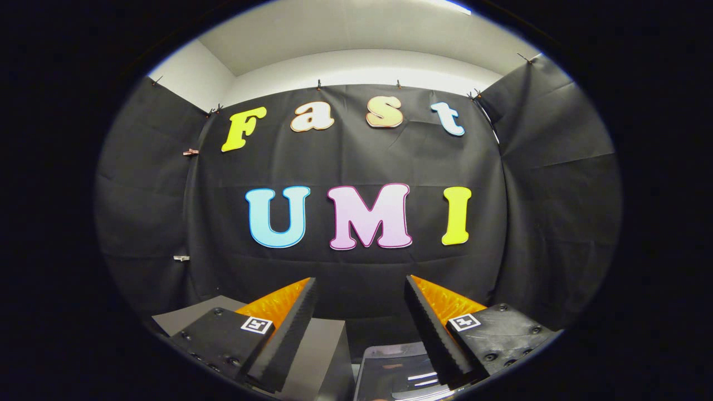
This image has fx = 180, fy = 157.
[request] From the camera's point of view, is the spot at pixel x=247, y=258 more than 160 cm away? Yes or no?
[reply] no
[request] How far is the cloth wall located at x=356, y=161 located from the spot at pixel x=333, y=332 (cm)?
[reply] 71 cm
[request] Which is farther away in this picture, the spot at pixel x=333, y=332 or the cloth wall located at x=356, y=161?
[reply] the cloth wall located at x=356, y=161
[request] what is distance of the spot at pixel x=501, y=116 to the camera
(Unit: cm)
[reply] 74 cm
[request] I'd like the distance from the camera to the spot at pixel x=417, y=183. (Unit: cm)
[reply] 74 cm
